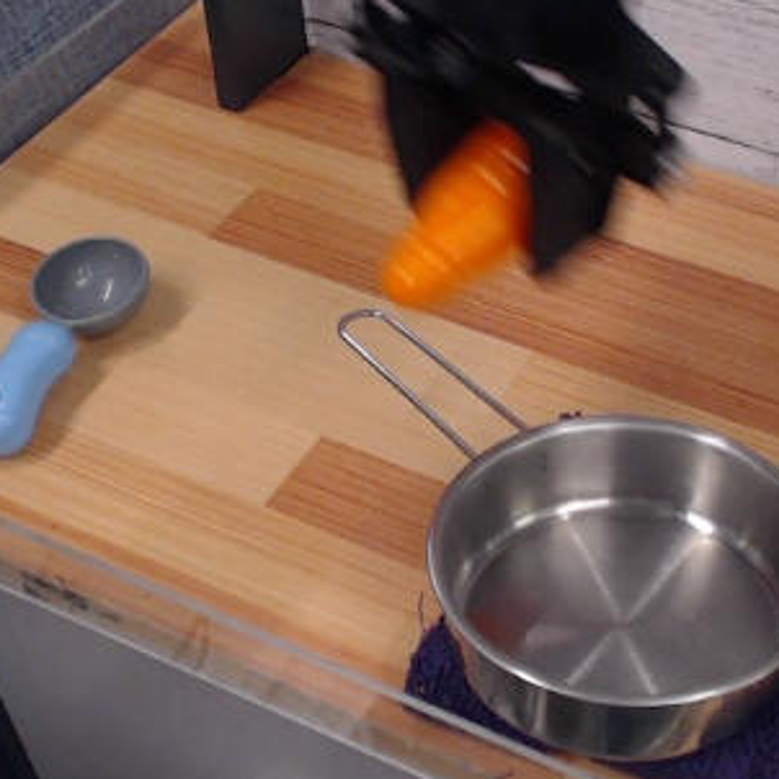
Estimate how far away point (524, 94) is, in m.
0.389
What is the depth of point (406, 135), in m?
0.408
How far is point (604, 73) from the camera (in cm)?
36.4
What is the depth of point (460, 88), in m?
0.399
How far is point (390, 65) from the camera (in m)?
0.395
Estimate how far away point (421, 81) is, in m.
0.395
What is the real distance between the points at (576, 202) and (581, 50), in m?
0.037
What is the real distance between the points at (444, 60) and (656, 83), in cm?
6.6
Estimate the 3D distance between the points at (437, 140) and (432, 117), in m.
0.008
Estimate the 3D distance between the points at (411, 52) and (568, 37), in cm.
4.5
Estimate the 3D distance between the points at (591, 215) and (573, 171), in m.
0.037
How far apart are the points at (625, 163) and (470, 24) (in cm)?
4.9
